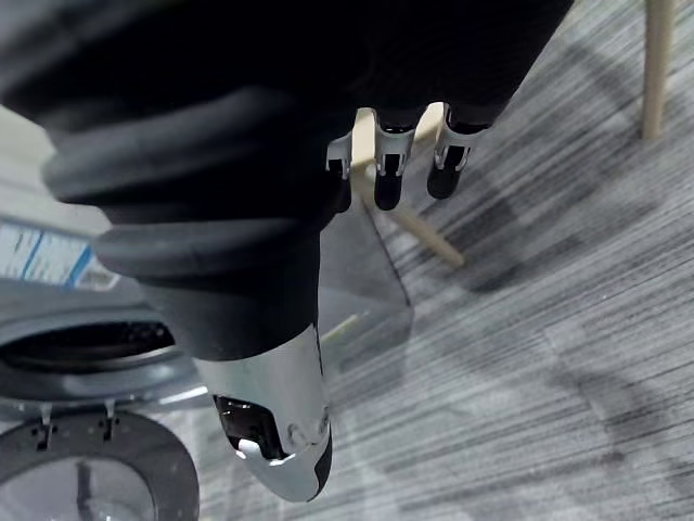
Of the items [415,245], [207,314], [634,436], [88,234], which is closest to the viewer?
[207,314]

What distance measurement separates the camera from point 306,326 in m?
0.071

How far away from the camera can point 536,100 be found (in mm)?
597

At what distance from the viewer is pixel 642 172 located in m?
0.487

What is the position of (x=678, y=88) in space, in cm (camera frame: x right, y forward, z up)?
(50.8, 47.4, 27.6)

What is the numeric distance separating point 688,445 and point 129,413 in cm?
82.8

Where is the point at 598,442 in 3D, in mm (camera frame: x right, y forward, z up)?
(370, 463, -243)

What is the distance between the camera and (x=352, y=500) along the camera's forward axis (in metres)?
0.672

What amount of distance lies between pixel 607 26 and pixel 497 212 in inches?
14.05

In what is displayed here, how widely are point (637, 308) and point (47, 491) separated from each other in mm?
915

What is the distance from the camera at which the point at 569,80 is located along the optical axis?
0.569m

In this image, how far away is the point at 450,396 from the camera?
23.42 inches

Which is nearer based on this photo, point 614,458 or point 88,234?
point 88,234

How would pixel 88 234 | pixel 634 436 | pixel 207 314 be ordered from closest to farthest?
pixel 207 314 → pixel 88 234 → pixel 634 436

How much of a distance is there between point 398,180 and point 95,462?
2.208 ft

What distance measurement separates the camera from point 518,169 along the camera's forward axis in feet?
1.956

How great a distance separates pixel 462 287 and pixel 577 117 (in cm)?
34.3

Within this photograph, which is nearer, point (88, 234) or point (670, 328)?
point (88, 234)

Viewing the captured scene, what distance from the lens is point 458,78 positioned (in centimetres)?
7.0

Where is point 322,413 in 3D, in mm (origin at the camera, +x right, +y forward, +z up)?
(-4, 81, -35)

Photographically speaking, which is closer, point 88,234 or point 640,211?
point 88,234

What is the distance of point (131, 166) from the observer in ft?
0.159

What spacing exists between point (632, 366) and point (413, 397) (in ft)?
1.120
